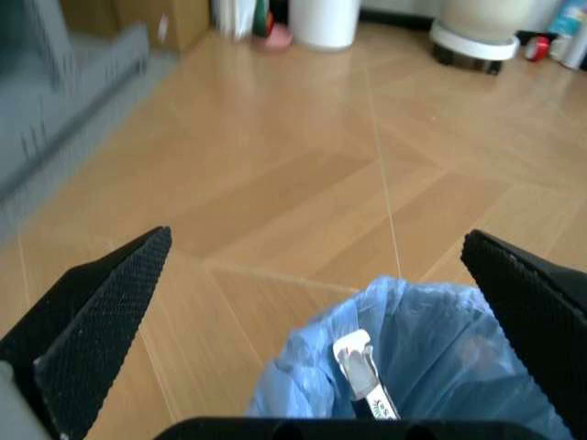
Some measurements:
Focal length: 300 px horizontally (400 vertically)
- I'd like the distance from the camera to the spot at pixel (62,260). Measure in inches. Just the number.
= 23.0
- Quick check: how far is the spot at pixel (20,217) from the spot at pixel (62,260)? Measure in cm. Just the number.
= 15.3
